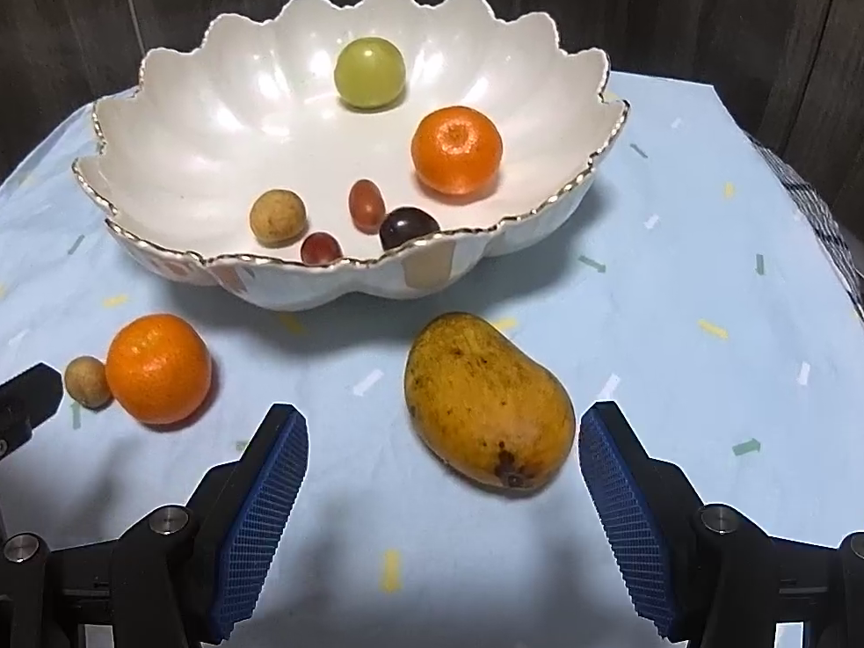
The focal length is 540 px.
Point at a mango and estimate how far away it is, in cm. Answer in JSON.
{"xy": [490, 411], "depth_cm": 16.5}
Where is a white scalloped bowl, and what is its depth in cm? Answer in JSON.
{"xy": [246, 114], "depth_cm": 33.4}
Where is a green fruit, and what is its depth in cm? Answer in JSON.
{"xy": [368, 75], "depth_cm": 32.4}
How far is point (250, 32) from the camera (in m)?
0.335
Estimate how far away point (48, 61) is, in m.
0.384
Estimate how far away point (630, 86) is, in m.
0.384
